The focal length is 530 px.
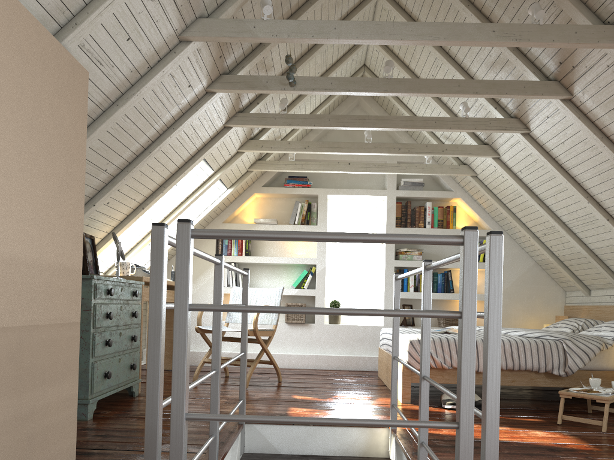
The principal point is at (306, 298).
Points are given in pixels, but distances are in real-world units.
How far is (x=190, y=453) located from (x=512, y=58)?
9.27ft

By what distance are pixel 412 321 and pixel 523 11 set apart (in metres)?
3.11

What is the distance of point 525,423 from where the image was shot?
302 centimetres

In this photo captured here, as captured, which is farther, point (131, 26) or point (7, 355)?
point (131, 26)

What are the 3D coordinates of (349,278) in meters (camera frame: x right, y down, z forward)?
(0.47, -0.21, 5.72)

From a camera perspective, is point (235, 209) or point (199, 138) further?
point (235, 209)

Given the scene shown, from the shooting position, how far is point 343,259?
5725 mm

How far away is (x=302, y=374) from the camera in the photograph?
15.9 ft

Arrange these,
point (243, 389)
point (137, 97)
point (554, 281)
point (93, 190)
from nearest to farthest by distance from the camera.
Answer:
point (137, 97)
point (243, 389)
point (93, 190)
point (554, 281)

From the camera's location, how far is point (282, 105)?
367cm

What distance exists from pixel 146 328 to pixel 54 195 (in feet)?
12.1

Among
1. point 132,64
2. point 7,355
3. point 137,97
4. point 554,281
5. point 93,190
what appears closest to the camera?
point 7,355

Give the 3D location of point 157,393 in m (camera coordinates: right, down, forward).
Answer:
(-0.35, 0.23, 1.25)

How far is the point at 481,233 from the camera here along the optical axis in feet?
17.5

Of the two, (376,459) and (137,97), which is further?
(376,459)

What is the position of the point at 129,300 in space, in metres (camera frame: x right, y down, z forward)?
(-1.12, 0.02, 3.33)

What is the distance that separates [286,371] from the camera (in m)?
5.06

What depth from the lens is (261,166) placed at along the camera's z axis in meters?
4.86

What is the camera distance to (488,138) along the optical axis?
4.15 metres

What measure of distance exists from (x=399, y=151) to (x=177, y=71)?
208 centimetres

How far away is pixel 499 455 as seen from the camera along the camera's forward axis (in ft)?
7.59

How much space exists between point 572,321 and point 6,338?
4.19 metres

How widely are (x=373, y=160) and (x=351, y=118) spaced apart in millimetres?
1779
